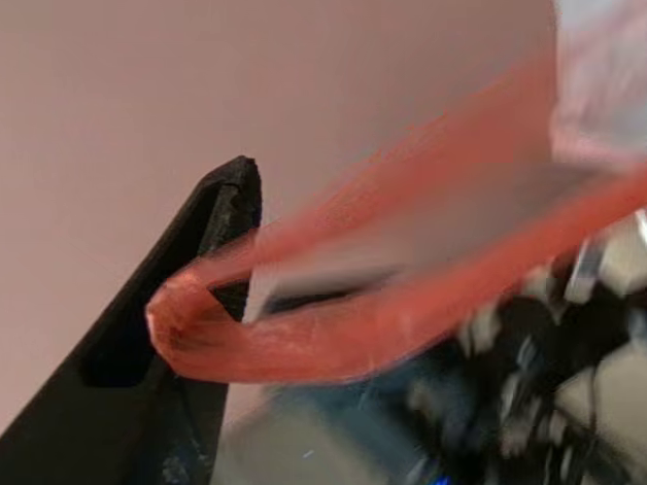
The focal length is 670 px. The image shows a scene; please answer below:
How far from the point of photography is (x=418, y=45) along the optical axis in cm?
79.7

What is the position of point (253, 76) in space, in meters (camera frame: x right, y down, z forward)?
(-0.076, -0.188, 0.770)

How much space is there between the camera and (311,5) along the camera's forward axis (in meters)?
0.767

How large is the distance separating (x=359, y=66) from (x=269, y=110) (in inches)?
4.64

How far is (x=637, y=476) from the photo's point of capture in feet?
2.016

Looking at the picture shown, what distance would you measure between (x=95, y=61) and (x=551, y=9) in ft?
1.794

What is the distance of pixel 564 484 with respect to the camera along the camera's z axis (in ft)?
2.352

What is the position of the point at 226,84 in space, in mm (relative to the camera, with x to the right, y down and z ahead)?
(-105, -177, 767)

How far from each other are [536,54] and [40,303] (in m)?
0.653

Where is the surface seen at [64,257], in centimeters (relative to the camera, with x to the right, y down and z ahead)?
(-27.3, 1.5, 78.4)

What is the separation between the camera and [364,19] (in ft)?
2.559

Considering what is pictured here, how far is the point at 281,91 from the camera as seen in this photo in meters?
0.778

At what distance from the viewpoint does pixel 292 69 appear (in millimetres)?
776

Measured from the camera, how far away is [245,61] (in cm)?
76.6

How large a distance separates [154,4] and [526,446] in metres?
0.630

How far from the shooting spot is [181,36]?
751mm

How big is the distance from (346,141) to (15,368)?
0.435 meters

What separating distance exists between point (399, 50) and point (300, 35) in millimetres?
119
